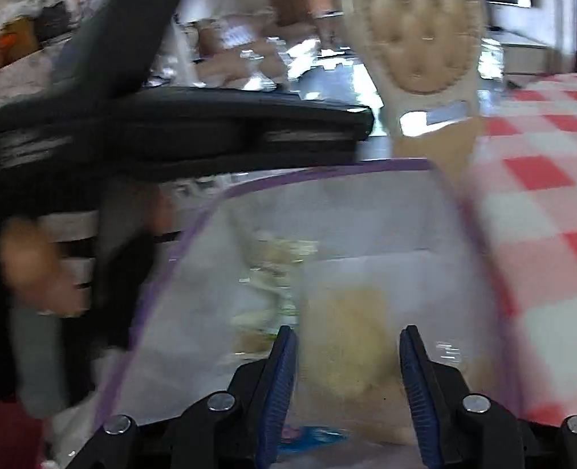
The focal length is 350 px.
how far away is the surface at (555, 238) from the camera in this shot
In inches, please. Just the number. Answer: 7.5
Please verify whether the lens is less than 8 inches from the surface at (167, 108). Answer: Yes
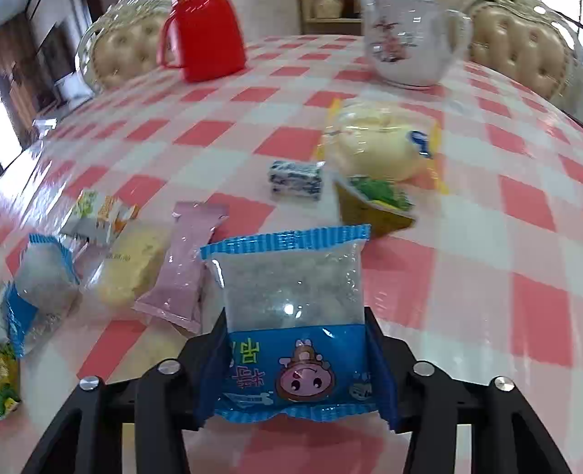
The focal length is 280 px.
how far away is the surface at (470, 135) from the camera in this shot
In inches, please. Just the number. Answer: 9.6
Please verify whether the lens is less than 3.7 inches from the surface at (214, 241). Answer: No
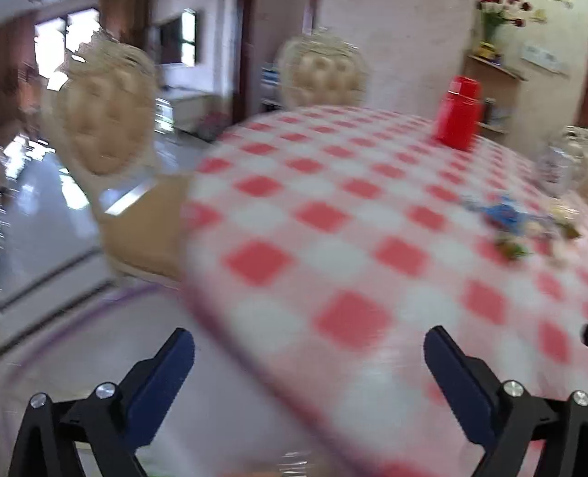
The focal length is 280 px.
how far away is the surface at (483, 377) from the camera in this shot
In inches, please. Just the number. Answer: 2.6
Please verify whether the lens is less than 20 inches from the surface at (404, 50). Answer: No
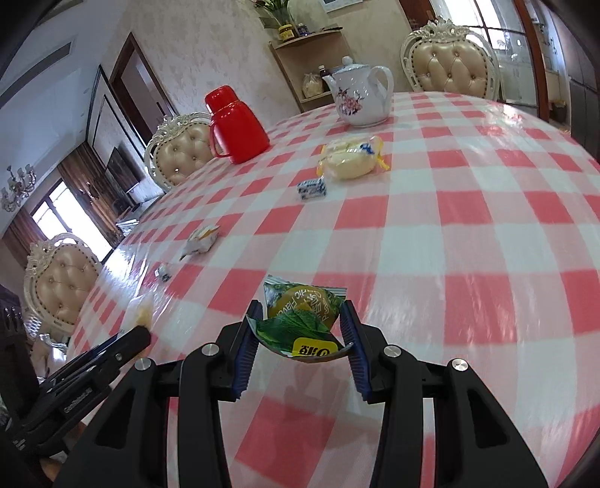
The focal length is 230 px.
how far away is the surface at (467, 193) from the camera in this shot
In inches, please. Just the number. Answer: 7.7
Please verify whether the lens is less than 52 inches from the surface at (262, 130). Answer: Yes
